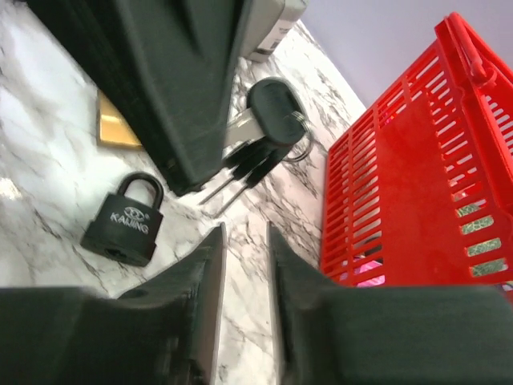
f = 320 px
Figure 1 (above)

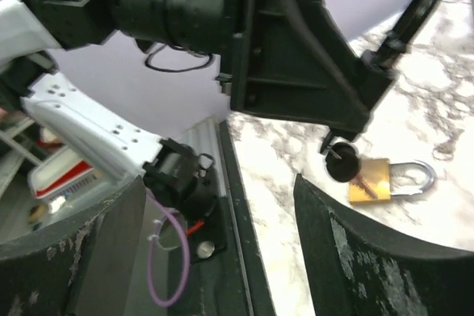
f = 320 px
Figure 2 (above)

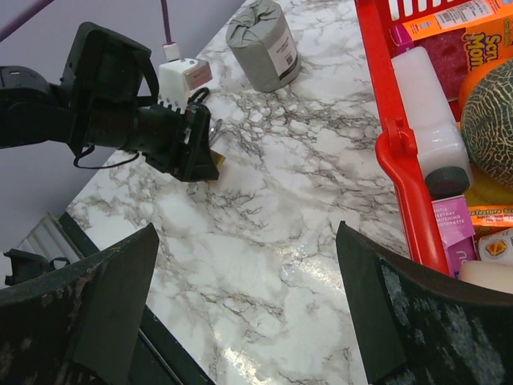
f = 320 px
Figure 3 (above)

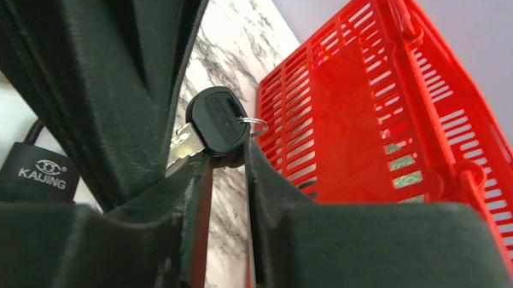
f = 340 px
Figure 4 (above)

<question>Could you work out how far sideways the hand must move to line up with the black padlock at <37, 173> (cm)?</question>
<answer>left by 13.9 cm</answer>
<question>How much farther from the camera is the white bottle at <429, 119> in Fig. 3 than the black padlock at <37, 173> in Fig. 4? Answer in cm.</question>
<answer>6.1 cm</answer>
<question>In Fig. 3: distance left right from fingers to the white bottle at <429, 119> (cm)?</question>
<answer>right by 16.9 cm</answer>
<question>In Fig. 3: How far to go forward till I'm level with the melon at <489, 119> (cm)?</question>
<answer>12.3 cm</answer>
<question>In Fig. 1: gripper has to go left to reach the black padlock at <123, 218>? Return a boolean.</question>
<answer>true</answer>
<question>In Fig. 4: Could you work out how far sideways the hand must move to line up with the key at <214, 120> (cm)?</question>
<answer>left by 0.4 cm</answer>
